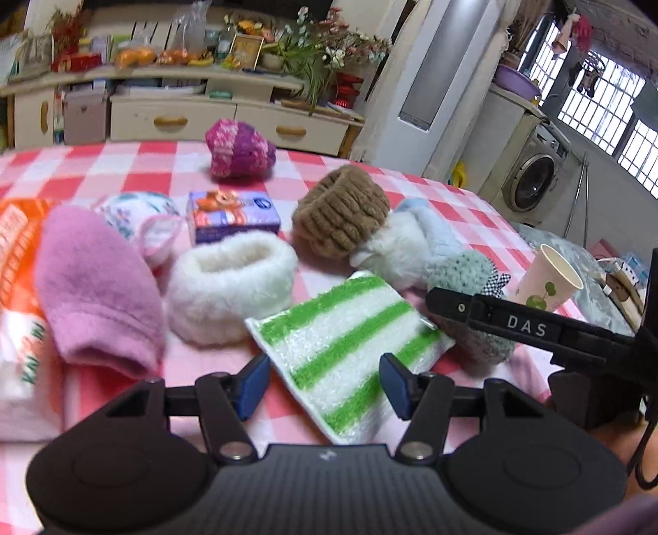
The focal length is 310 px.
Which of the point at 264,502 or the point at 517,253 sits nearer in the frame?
the point at 264,502

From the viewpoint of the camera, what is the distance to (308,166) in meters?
0.384

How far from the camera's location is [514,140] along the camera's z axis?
1.310 m

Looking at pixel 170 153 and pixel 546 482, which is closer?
pixel 546 482

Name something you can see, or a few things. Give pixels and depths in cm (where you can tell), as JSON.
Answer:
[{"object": "orange-and-white plastic bag", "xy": [17, 296]}, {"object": "purple tissue pack", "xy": [232, 214], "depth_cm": 21.5}, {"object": "green-and-white striped cloth", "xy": [350, 350], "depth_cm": 16.4}, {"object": "white fluffy cuff", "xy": [230, 284], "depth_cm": 14.2}, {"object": "purple knit hat", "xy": [241, 150], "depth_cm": 27.0}, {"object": "brown knit hat", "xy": [341, 210], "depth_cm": 20.6}]

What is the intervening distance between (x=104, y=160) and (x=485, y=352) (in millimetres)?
414

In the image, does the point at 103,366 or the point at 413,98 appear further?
the point at 413,98

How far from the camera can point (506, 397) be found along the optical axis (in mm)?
78

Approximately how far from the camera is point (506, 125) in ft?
4.341

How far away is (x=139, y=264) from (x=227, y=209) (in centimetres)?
10.0

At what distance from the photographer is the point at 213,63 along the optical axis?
0.903 m

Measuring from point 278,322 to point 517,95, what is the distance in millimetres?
1851

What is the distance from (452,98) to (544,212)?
55.29 inches

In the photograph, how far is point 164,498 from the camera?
0.041 metres

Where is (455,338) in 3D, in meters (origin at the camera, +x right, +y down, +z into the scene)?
(0.090, 0.035, 0.201)

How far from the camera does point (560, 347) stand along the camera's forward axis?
11.5 cm

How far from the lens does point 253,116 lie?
3.463ft

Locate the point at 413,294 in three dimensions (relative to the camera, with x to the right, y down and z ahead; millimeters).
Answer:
(72, 6, 253)
